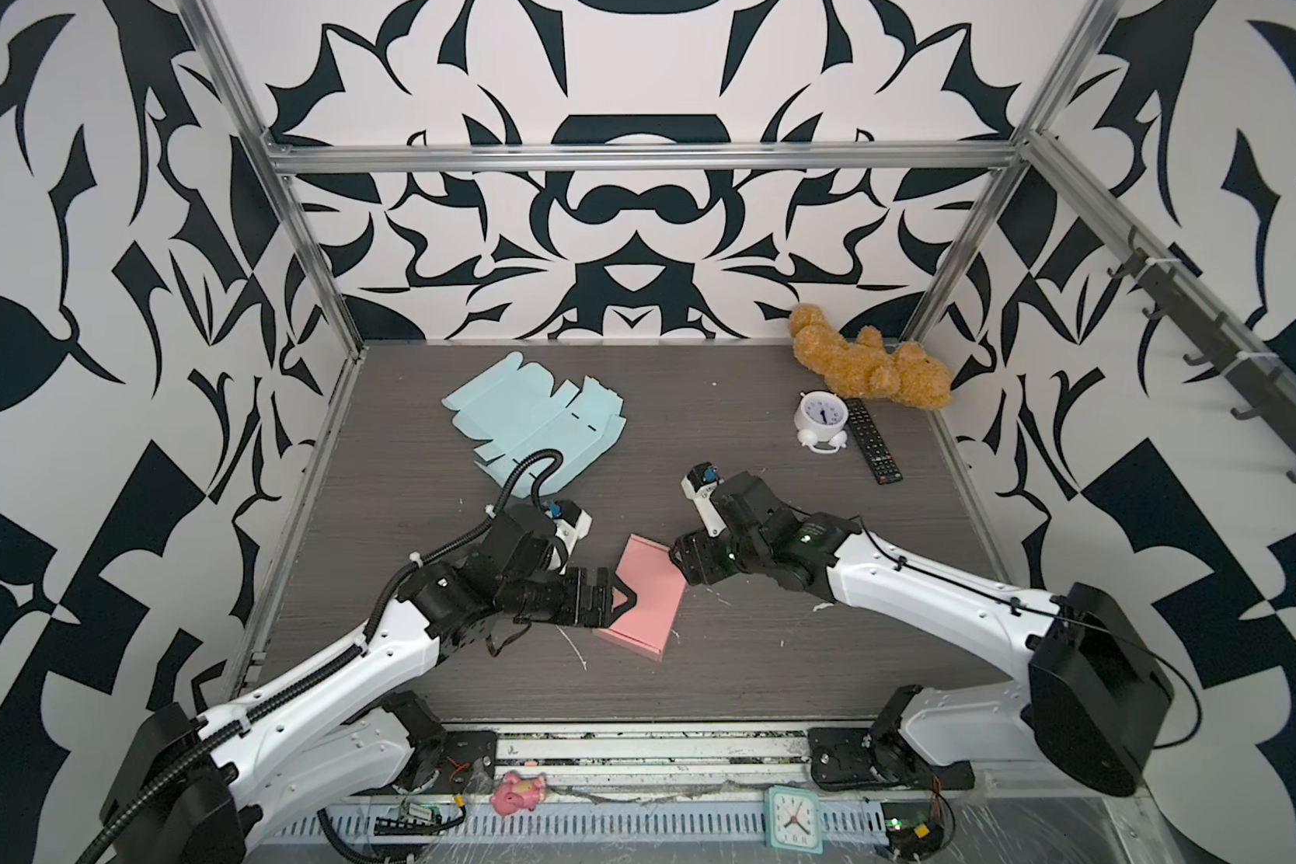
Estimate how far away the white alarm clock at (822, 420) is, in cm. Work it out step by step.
Opposite edges: (822, 389), (822, 452)
Actual span ≈ 12.4 cm
Span in pixels = 452 - 389 = 63 px
Focal length ≈ 590 px
Depth = focal length * actual span / span in pixels = 590 * 12.4 / 63 = 116.1 cm
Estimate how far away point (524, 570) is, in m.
0.620
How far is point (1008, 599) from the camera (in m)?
0.478
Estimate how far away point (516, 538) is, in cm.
59.4
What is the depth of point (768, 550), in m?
0.646
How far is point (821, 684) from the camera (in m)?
0.821
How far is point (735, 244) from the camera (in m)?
1.117
